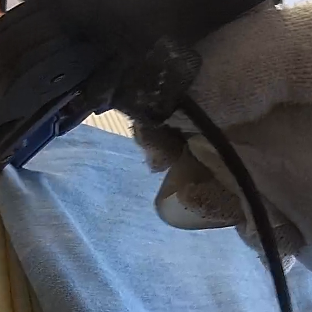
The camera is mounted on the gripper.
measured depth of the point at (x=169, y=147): 11.4 centimetres
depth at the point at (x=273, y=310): 24.6 centimetres
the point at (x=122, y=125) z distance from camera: 37.9 centimetres
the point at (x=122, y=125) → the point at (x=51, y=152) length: 14.2 centimetres
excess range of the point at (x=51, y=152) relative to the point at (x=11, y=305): 10.4 centimetres
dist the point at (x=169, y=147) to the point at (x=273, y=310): 20.1 centimetres
